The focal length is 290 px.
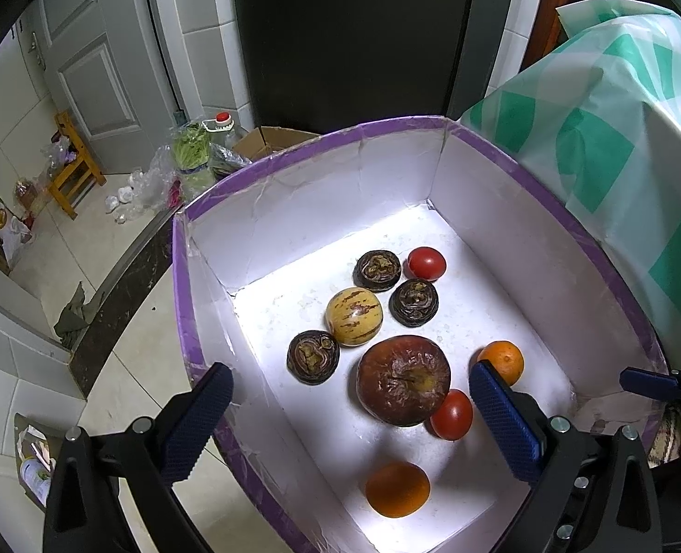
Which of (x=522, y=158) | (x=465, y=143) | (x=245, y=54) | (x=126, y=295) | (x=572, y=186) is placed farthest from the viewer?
(x=126, y=295)

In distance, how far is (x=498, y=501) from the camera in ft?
0.52

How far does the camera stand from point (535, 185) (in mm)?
175

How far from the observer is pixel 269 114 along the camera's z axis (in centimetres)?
74.1

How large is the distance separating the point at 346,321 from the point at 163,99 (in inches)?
40.85

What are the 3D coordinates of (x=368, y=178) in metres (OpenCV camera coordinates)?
(0.024, -0.088, 0.246)

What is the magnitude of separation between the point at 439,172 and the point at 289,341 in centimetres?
21.9

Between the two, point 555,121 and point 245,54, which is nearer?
point 555,121

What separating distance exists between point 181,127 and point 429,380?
40.45 inches

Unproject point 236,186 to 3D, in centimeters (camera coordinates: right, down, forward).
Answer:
(-7.1, -6.1, 17.8)

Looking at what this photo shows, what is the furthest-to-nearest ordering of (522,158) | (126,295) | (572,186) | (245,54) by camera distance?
(126,295) > (245,54) > (522,158) > (572,186)

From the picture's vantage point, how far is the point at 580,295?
169 mm

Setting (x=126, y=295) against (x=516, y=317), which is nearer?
(x=516, y=317)

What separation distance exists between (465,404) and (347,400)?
0.300ft

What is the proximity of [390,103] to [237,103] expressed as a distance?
19.98 inches

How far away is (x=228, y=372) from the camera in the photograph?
0.354ft

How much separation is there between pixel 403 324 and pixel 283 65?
691 mm

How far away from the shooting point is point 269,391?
205mm

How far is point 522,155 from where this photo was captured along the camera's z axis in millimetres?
182

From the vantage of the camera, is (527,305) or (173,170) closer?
(527,305)

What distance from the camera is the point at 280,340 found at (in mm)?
235

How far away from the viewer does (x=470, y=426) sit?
0.18 meters

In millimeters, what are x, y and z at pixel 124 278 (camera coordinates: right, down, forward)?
(-775, 1, 811)
